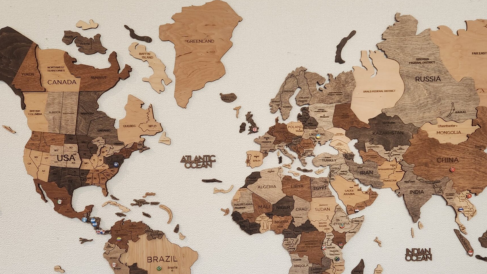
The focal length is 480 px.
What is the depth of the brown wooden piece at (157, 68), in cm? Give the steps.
Opposite edges: (135, 42), (160, 92)
Actual span: about 12.9 cm
Apparent span = sqrt((160 - 135)^2 + (92 - 42)^2) = 56 px
Depth = focal length * actual span / apparent span = 480 * 12.9 / 56 = 110.6 cm
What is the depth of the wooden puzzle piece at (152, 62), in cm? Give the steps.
Opposite edges: (135, 42), (160, 93)
Actual span: about 12.9 cm
Apparent span = sqrt((160 - 135)^2 + (93 - 42)^2) = 57 px
Depth = focal length * actual span / apparent span = 480 * 12.9 / 57 = 108.6 cm
